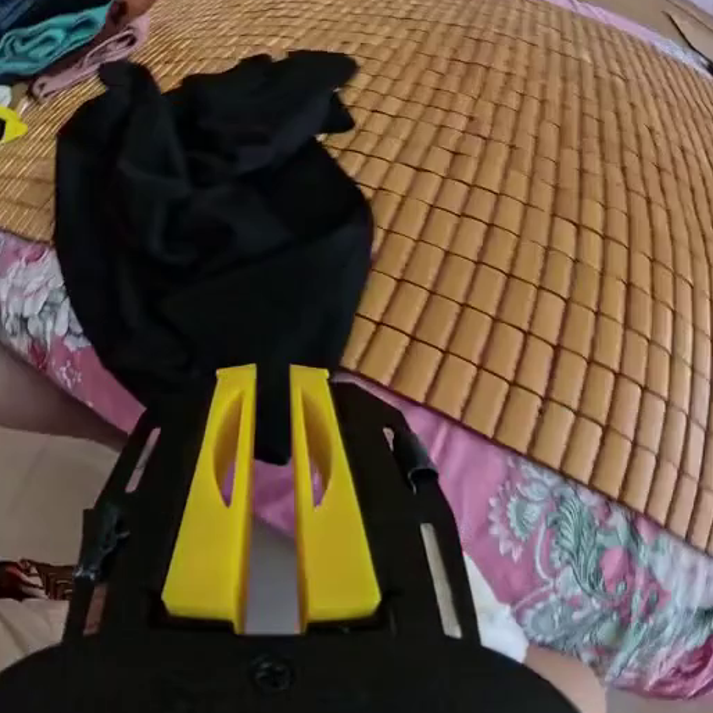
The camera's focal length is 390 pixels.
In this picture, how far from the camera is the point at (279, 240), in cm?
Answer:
about 29.6 centimeters
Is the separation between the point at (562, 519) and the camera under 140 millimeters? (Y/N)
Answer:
N
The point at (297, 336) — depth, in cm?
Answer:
about 27.4 centimeters
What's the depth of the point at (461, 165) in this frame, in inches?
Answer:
about 13.9 inches
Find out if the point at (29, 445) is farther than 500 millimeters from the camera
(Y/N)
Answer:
Y
